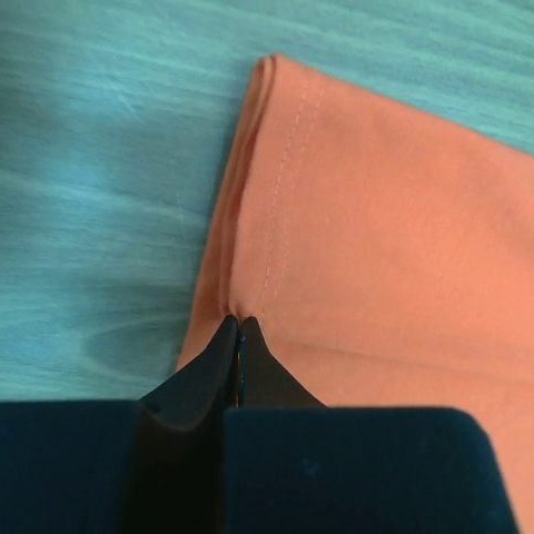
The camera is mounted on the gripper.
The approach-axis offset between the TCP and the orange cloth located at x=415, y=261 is 35 mm.
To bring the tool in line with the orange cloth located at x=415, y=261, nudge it right.
